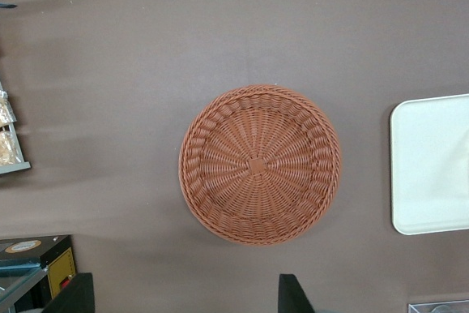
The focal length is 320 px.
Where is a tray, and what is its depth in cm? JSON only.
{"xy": [433, 165], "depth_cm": 61.1}
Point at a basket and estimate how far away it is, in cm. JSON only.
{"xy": [259, 164], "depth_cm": 60.5}
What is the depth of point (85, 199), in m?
0.640
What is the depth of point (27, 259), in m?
0.535
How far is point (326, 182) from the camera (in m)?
0.578
